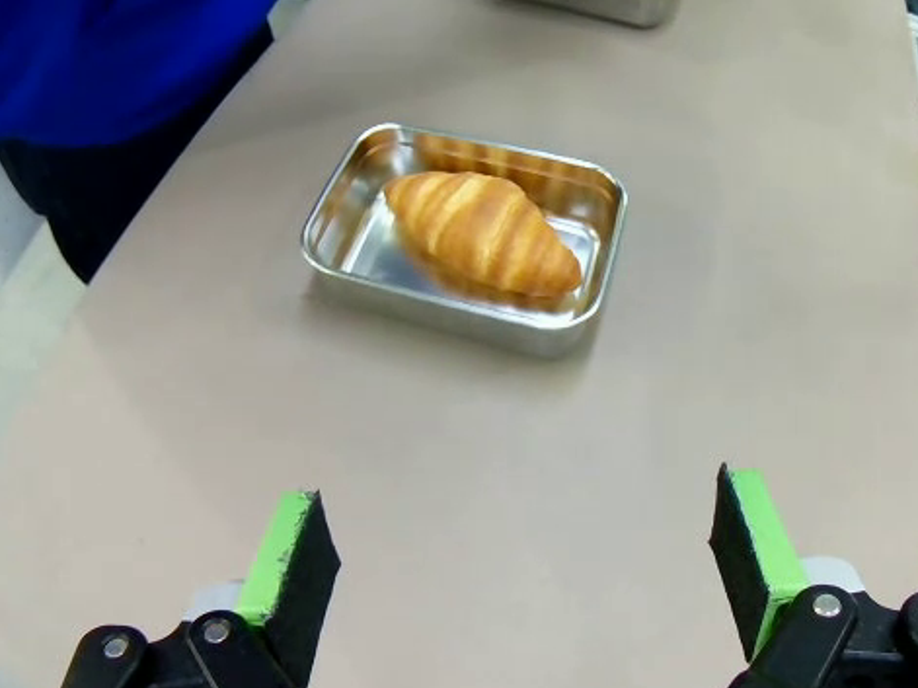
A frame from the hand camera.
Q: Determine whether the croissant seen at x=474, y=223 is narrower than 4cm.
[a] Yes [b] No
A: [b] No
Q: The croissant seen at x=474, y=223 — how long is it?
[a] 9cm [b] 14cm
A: [b] 14cm
